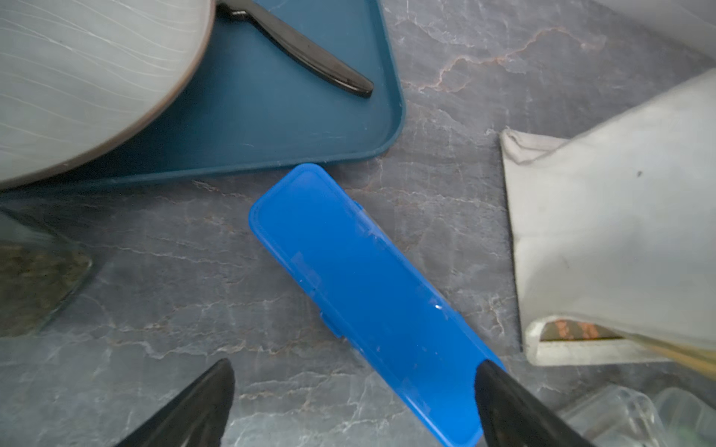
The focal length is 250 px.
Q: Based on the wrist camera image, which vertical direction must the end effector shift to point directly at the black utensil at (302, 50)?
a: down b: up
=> b
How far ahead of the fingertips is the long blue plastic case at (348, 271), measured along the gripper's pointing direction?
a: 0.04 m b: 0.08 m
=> a
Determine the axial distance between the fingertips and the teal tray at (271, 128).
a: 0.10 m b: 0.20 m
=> a
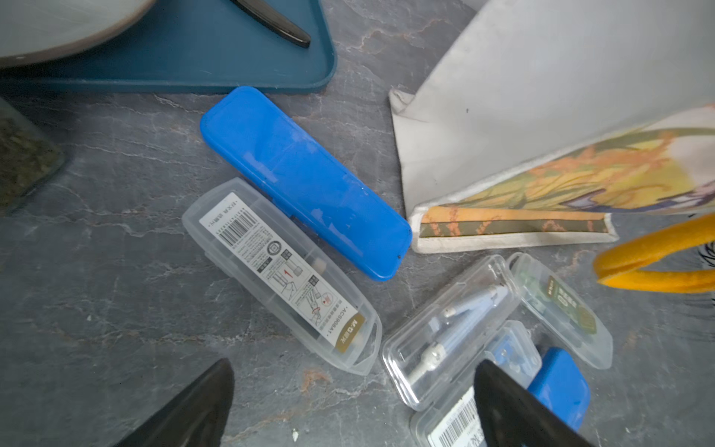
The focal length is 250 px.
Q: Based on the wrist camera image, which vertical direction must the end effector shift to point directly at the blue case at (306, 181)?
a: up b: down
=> a
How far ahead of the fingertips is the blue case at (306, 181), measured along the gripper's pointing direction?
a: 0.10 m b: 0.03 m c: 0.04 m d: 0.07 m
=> a
